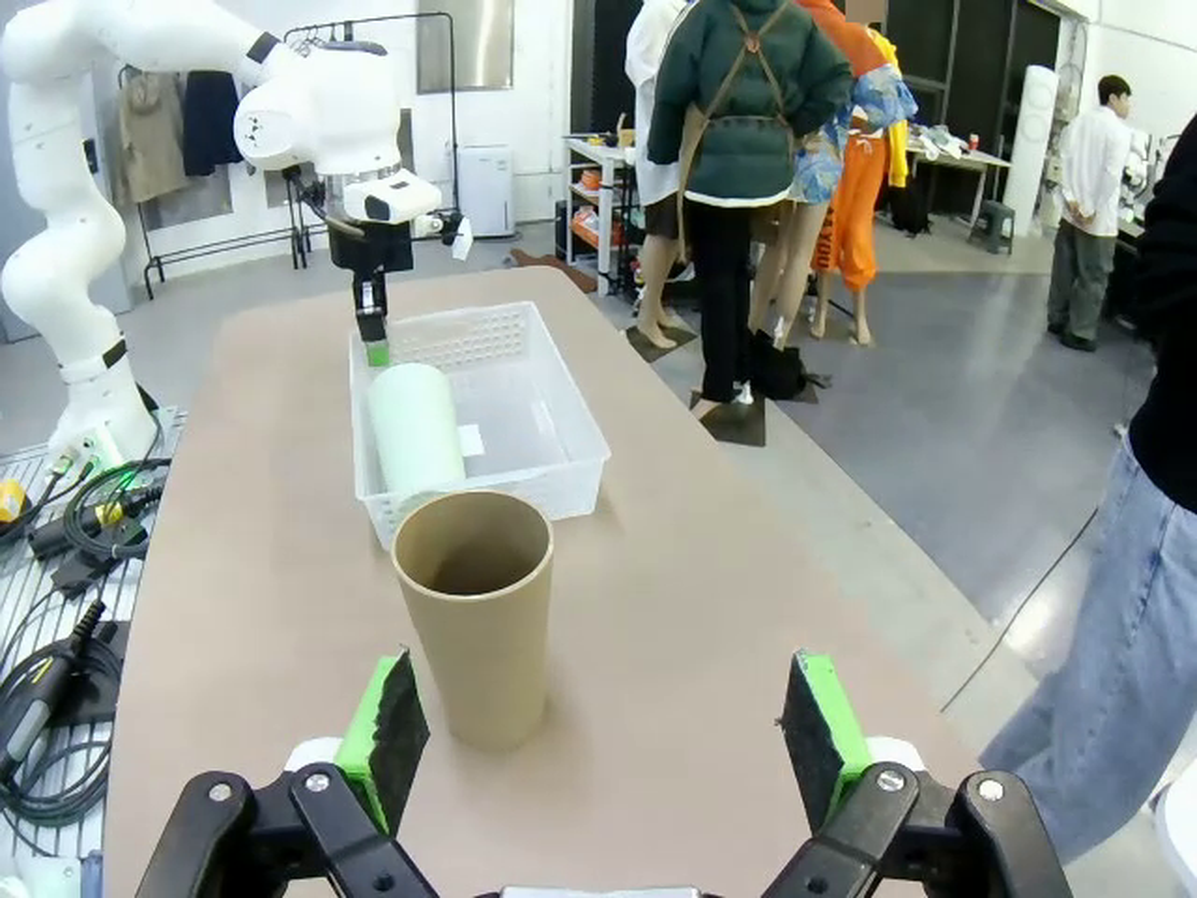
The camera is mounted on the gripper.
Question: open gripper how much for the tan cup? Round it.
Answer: ~7 cm

